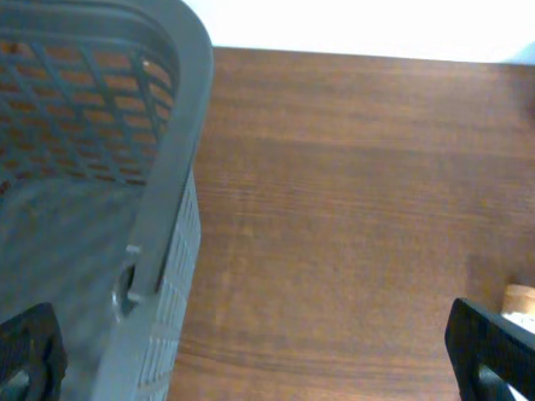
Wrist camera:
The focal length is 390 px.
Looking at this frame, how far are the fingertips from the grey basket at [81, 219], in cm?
41.5
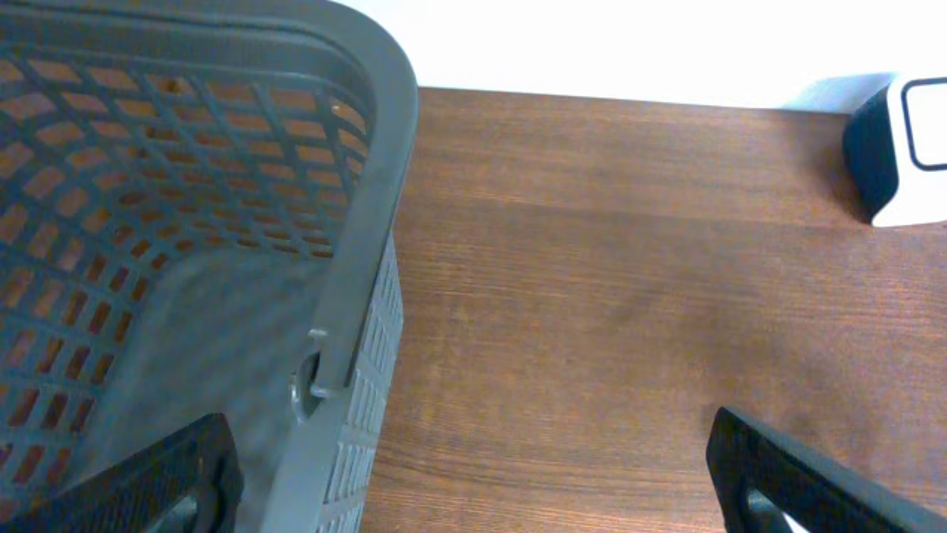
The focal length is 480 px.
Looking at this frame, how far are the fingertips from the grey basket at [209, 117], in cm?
29.7
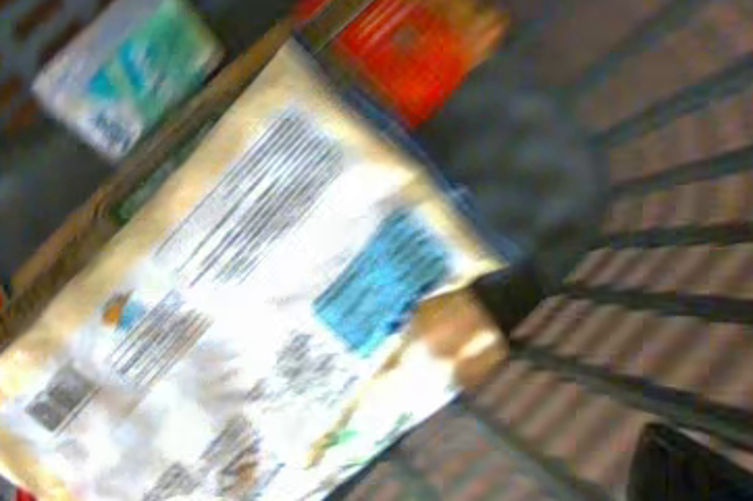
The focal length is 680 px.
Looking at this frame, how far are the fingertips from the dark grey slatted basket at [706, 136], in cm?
23.7
